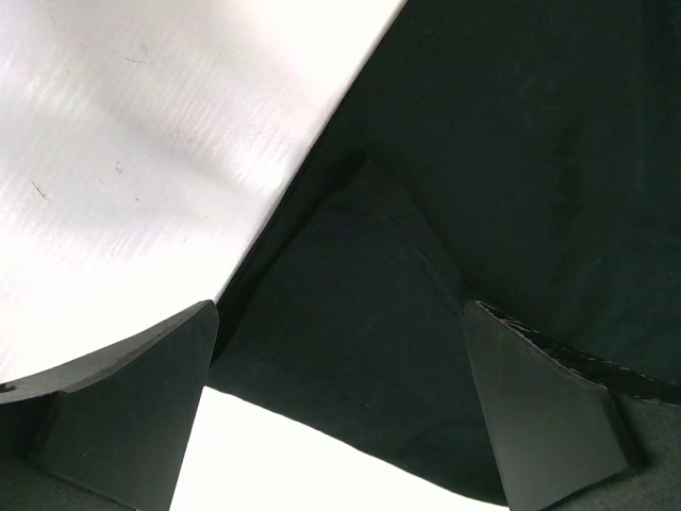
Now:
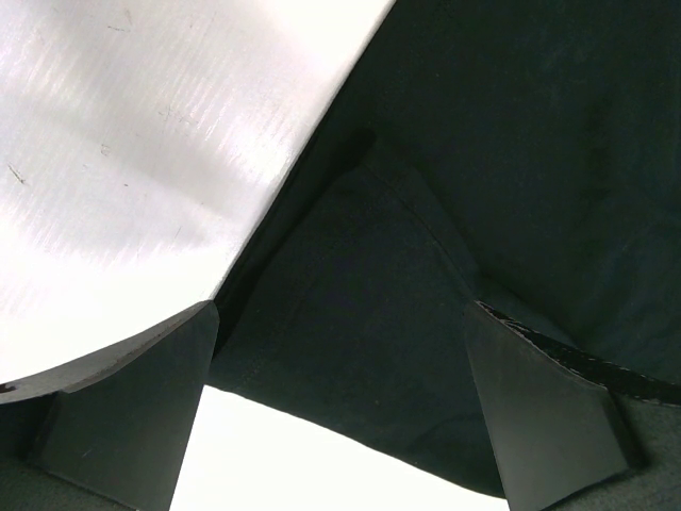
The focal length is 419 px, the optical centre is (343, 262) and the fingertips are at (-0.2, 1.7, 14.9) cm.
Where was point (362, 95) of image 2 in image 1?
[353, 119]
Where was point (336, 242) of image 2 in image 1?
[330, 253]
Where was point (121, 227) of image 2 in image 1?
[131, 238]
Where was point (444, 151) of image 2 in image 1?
[428, 170]
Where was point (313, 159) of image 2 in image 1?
[308, 177]
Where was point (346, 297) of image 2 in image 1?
[339, 305]
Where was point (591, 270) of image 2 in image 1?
[568, 281]
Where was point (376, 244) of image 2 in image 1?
[366, 255]
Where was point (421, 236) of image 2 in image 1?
[408, 248]
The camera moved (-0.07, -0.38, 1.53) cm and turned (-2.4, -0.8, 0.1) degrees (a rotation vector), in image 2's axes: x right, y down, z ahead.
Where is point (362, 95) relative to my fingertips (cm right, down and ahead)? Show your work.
In image 1: (353, 119)
Lens distortion: small
With the camera's turn undone = (353, 119) rotated by (2.4, 0.8, -0.1) degrees = (359, 99)
Parallax in y = 99 - 95 = 4 px, too small to triangulate
Depth ≈ 17.3 cm
Right of the camera = (x - centre x) · depth / focal length = (362 - 343) · 17.3 / 419 = 0.8 cm
Down from the camera = (y - centre y) · depth / focal length = (95 - 262) · 17.3 / 419 = -6.9 cm
Offset = (right, down, depth) - fingertips = (0.8, -6.9, 17.3) - (-0.2, 1.7, 14.9) = (1.0, -8.6, 2.4) cm
Between the fingers? no
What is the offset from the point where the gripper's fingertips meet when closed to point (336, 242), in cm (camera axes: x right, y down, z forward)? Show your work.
In image 1: (330, 253)
Lens distortion: small
With the camera's turn undone = (330, 253) rotated by (2.4, 0.8, -0.1) degrees = (336, 235)
Parallax in y = 235 - 242 = -7 px, too small to triangulate
Depth ≈ 19.4 cm
Right of the camera = (x - centre x) · depth / focal length = (336 - 343) · 19.4 / 419 = -0.3 cm
Down from the camera = (y - centre y) · depth / focal length = (242 - 262) · 19.4 / 419 = -0.9 cm
Offset = (right, down, depth) - fingertips = (-0.3, -0.9, 19.4) - (-0.2, 1.7, 14.9) = (-0.1, -2.6, 4.5) cm
Between the fingers? no
